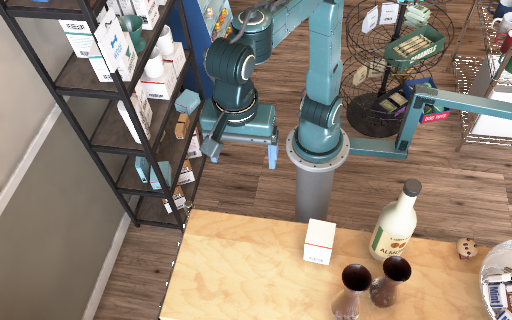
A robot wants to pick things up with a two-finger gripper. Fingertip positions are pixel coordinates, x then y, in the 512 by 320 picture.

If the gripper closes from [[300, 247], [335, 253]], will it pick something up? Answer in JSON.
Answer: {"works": true}

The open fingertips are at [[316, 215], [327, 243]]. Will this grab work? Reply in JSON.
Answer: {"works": false, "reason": "finger_hits_object"}

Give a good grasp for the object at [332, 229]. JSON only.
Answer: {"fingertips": [[302, 235], [337, 242]]}

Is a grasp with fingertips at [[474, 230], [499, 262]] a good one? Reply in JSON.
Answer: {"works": false, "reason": "misses"}

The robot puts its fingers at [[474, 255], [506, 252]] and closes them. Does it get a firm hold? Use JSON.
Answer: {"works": false, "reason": "finger_hits_object"}

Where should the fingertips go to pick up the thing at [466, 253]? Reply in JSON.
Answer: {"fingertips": [[452, 240], [479, 260]]}

